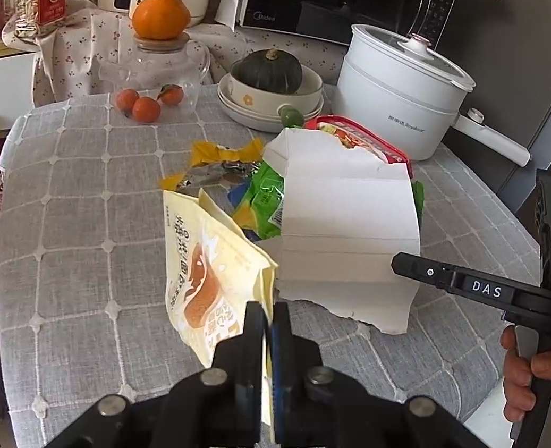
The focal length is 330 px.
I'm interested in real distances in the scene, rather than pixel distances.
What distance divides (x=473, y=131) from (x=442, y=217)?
0.22 meters

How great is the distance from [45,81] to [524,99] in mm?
1017

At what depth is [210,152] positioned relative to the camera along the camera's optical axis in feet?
1.18

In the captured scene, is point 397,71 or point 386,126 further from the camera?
point 386,126

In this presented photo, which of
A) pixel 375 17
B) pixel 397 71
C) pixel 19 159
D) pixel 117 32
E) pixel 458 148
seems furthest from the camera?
pixel 458 148

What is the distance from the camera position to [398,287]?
0.880 ft

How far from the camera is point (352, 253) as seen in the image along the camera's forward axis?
271 mm

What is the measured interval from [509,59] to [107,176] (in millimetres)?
873

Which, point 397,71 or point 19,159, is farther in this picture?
point 397,71

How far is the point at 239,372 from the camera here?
0.260 feet

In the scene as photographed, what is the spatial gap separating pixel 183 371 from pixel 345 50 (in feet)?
2.21

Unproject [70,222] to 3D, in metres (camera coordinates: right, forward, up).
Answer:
(-0.204, 0.281, 0.002)

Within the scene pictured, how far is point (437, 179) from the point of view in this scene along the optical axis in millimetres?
524

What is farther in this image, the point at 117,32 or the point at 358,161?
the point at 117,32

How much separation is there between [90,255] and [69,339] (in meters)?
0.09

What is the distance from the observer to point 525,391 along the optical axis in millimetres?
155

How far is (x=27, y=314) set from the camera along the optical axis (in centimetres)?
20.6

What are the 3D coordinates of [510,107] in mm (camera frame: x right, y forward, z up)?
(567, 600, 282)

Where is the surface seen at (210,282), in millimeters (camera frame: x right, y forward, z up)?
(-33, 159, -29)

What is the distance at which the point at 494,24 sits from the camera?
0.58 meters

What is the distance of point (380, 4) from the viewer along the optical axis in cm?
53.0

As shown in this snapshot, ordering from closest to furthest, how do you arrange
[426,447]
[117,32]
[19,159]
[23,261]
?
[426,447] → [23,261] → [19,159] → [117,32]

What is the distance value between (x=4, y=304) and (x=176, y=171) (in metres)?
0.25
